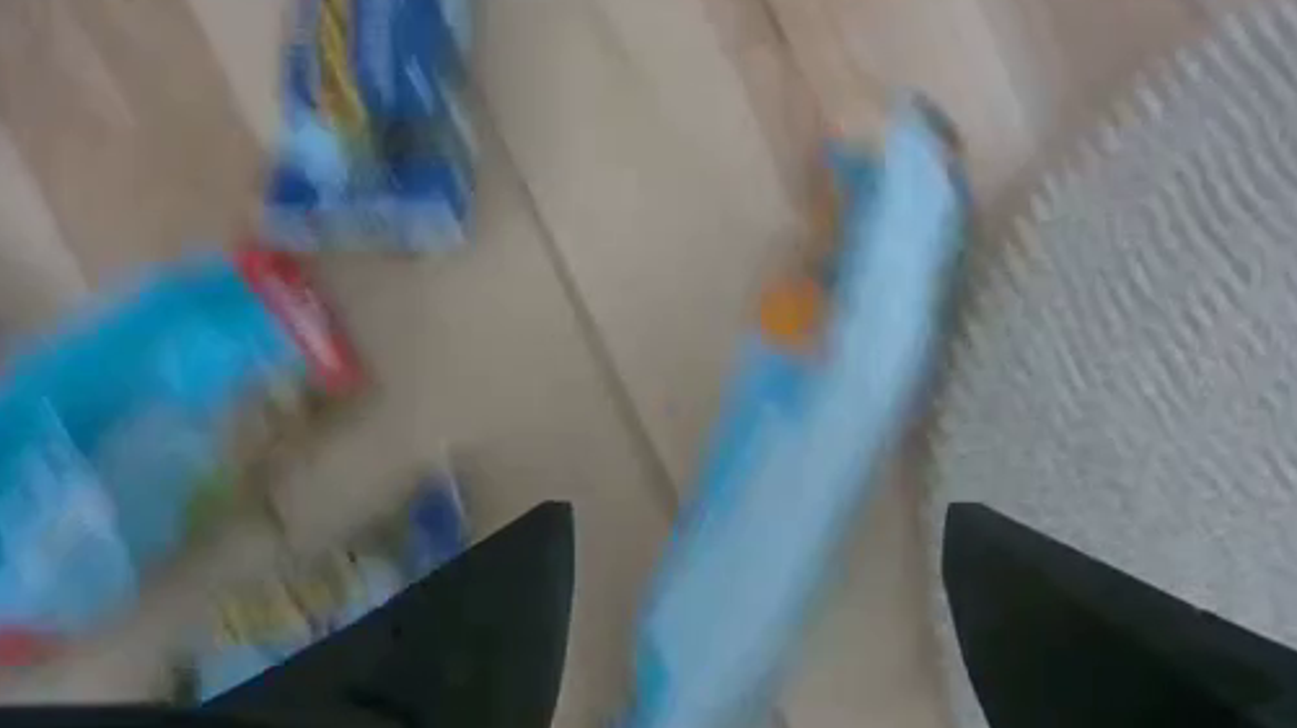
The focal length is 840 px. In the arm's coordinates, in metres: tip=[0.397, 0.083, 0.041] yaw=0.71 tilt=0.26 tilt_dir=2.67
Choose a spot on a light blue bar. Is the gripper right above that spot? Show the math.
Light blue bar: at (796, 439)
Where the gripper would land: (764, 492)
Offset right in the picture ≈ 0.005 m
Offset up in the picture ≈ 0.009 m
Picture right, in the arm's axes = (cos(yaw), sin(yaw)) = (cos(0.71), sin(0.71)) = (0.758, 0.652)
Picture up, in the arm's axes = (-sin(yaw), cos(yaw)) = (-0.652, 0.758)
Move = offset right · picture right + offset up · picture up = 0.005 · (0.758, 0.652) + 0.009 · (-0.652, 0.758) = (-0.002, 0.010) m
Goal = tip + move = (0.397, 0.083) + (-0.002, 0.010) = (0.395, 0.093) m
Length of the move = √((-0.002)² + 0.010²) = 0.010 m
Lined up (within 0.02 m)? 0.010 < 0.02, so yes
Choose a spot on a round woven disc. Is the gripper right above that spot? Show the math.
Round woven disc: at (1251, 309)
Where the gripper would land: (764, 492)
Offset right in the picture ≈ 0.080 m
Offset up in the picture ≈ 0.029 m
Picture right, in the arm's axes = (cos(yaw), sin(yaw)) = (cos(0.71), sin(0.71)) = (0.758, 0.652)
Picture up, in the arm's axes = (-sin(yaw), cos(yaw)) = (-0.652, 0.758)
Move = offset right · picture right + offset up · picture up = 0.080 · (0.758, 0.652) + 0.029 · (-0.652, 0.758) = (0.042, 0.074) m
Goal = tip + move = (0.397, 0.083) + (0.042, 0.074) = (0.439, 0.157) m
Length of the move = √(0.042² + 0.074²) = 0.085 m
Lined up (within 0.02 m)? 0.085 ≥ 0.02, so no
